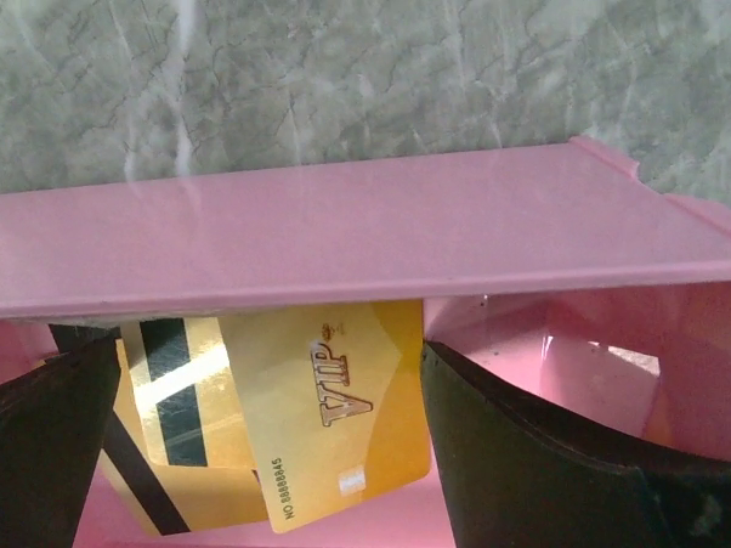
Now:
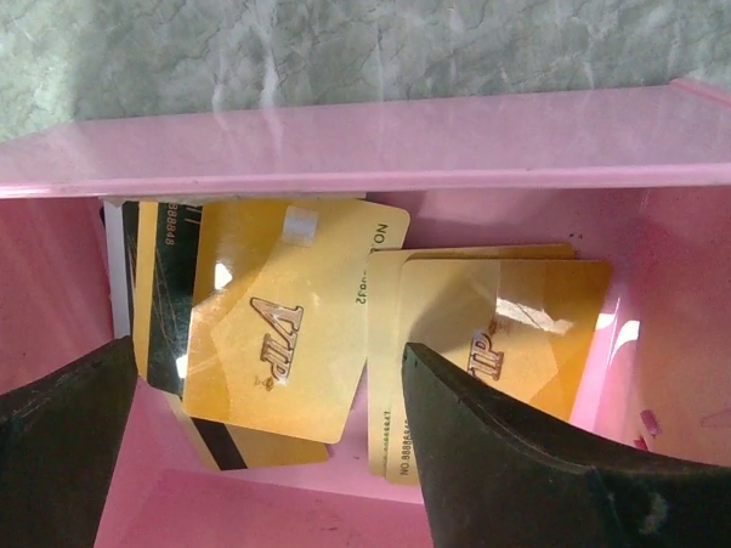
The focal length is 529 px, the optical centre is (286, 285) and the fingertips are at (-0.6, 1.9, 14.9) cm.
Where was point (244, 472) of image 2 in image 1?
[188, 535]
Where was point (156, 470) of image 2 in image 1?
[97, 544]
